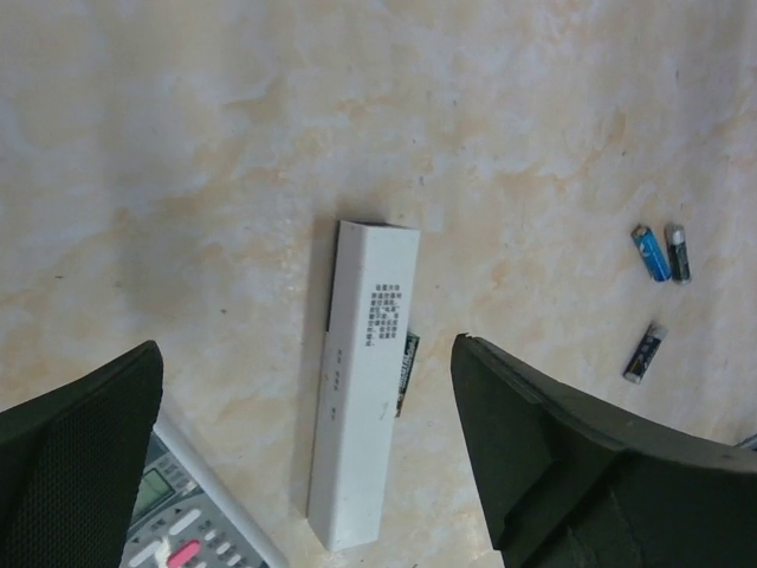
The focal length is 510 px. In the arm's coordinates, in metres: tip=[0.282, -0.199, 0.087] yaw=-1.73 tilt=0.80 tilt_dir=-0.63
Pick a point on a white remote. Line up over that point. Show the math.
White remote: pixel (192, 531)
Going straight down, the gripper lands at: (238, 300)
Error right in the picture: about -0.026 m
Error up in the picture: about -0.093 m
Picture right, in the arm's axes = (cos(yaw), sin(yaw)) = (cos(-1.73), sin(-1.73)) = (-0.159, -0.987)
Picture up, in the arm's axes = (-sin(yaw), cos(yaw)) = (0.987, -0.159)
Move = error right * picture right + error up * picture up = -0.026 * (-0.159, -0.987) + (-0.093) * (0.987, -0.159) = (-0.088, 0.040) m
Goal = tip + move = (0.282, -0.199) + (-0.088, 0.040) = (0.194, -0.159) m
Length of the move = sqrt((-0.088)^2 + 0.040^2) = 0.097 m
Lined up already (within 0.02 m)? 0.097 >= 0.02, so no
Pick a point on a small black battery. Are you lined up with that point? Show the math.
Small black battery: pixel (672, 231)
Going straight down, the gripper lands at: (238, 300)
Error right in the picture: about 0.286 m
Error up in the picture: about 0.023 m
Picture right, in the arm's axes = (cos(yaw), sin(yaw)) = (cos(-1.73), sin(-1.73)) = (-0.159, -0.987)
Picture up, in the arm's axes = (-sin(yaw), cos(yaw)) = (0.987, -0.159)
Move = error right * picture right + error up * picture up = 0.286 * (-0.159, -0.987) + 0.023 * (0.987, -0.159) = (-0.023, -0.286) m
Goal = tip + move = (0.282, -0.199) + (-0.023, -0.286) = (0.259, -0.485) m
Length of the move = sqrt((-0.023)^2 + (-0.286)^2) = 0.287 m
Lined up (within 0.02 m)? 0.287 >= 0.02, so no
